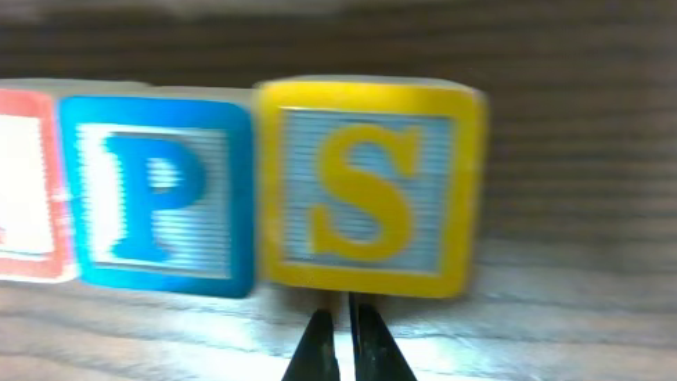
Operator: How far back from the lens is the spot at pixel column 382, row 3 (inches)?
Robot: 3.3 in
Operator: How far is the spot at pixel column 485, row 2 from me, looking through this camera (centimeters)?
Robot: 8.1 cm
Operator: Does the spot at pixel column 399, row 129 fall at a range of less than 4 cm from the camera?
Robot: no
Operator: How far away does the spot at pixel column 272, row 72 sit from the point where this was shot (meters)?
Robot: 0.089 m
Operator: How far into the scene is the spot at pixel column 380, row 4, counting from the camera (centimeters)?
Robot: 8.3 cm
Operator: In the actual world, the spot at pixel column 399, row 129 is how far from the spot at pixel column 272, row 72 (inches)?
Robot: 1.5 in
